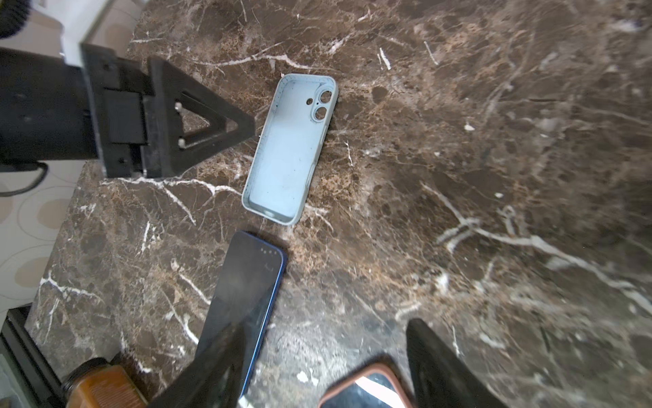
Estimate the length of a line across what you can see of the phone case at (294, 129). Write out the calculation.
Physical size ≈ 15.5 cm
Opposite edges: (267, 218), (312, 75)
Size in the image = √((312 − 267)² + (218 − 75)²) = 150 px
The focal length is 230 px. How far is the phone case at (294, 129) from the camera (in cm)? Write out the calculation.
Depth = focal length × physical size / size in the image = 230 × 15.5 / 150 = 23.8 cm
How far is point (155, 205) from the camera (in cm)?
31.9
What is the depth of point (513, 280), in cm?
16.6
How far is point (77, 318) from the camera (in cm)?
34.4
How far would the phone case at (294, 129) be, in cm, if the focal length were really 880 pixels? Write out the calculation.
Depth = focal length × physical size / size in the image = 880 × 15.5 / 150 = 90.9 cm
